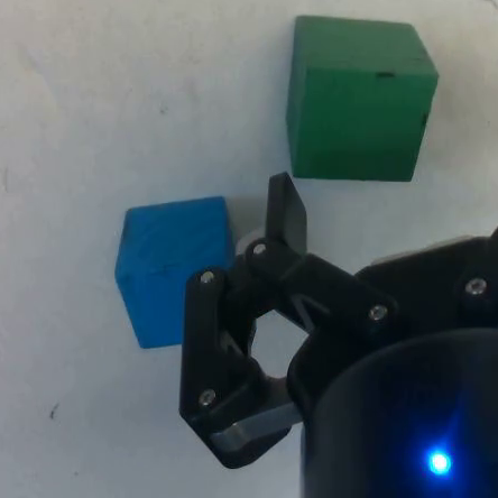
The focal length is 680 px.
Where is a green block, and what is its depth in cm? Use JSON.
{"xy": [365, 76], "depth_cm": 24.8}
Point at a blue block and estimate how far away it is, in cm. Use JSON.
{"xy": [171, 240], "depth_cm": 31.3}
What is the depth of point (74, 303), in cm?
37.2
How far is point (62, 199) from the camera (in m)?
0.328
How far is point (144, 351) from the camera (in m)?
0.401
